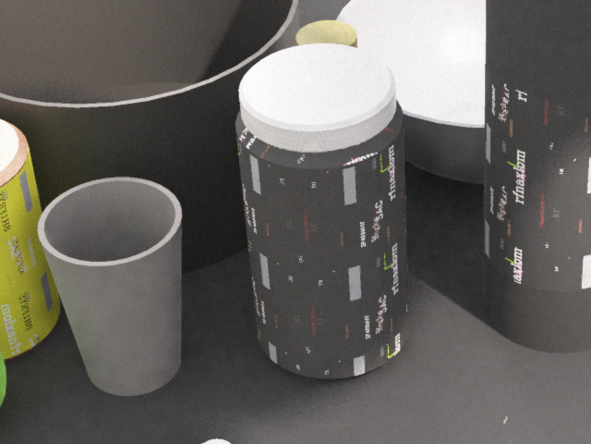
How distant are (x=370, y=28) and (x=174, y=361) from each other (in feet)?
0.874

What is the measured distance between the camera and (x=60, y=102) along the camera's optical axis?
989 millimetres

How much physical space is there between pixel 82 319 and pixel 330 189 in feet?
0.457

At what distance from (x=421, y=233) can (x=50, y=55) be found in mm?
263

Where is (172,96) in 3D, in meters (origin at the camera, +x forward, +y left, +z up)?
(0.786, 0.061, 0.062)

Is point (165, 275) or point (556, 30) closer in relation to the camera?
point (556, 30)

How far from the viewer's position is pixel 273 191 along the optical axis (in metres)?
0.715

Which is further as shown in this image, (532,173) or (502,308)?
(502,308)

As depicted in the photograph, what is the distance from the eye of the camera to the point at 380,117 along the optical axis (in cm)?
70.2

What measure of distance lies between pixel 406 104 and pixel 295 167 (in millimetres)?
264

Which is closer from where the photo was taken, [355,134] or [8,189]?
[355,134]

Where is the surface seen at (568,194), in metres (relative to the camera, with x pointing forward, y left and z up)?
(0.729, -0.125, 0.013)

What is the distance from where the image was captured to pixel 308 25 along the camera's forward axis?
78.5 cm

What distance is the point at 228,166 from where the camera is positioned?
0.830 metres

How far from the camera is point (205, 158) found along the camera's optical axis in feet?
2.684

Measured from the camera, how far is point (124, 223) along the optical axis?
30.87 inches

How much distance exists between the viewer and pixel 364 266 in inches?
29.06
